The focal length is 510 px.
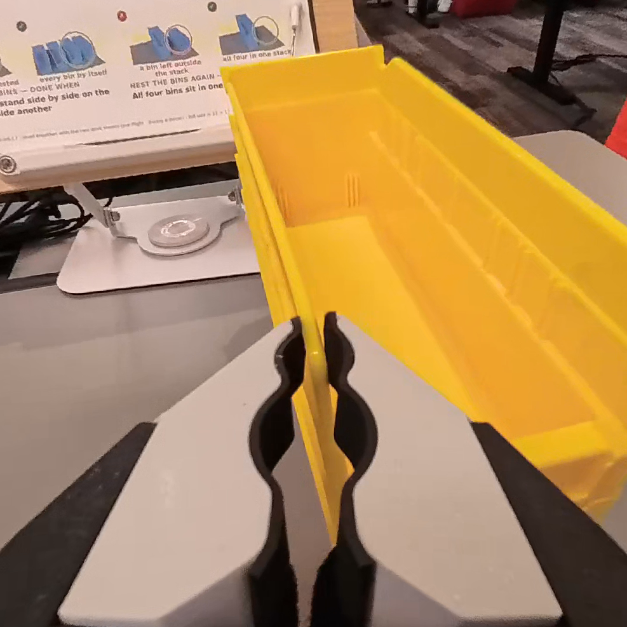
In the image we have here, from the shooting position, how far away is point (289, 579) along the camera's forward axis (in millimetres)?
246

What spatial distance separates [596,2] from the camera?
4256 mm

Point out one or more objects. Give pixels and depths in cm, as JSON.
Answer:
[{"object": "top yellow bin", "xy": [465, 270], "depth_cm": 25.7}]

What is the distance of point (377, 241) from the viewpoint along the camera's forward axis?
363mm

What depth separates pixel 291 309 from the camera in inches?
6.42

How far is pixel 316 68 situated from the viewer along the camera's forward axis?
0.350m

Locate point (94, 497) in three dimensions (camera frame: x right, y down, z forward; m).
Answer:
(-0.035, 0.030, 0.077)

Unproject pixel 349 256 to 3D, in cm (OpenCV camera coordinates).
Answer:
(2.4, -3.3, 35.2)

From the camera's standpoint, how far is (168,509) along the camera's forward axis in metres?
0.075

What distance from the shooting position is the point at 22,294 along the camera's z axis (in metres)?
0.488

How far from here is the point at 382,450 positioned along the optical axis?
0.287 ft
